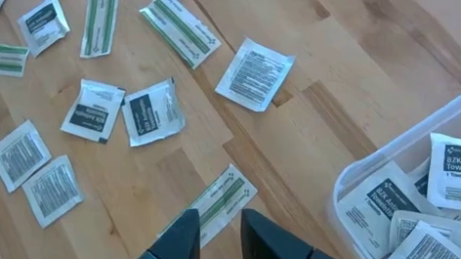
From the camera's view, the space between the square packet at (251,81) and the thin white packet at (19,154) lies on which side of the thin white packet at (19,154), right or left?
Right.
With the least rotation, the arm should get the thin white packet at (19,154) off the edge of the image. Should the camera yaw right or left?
Right.
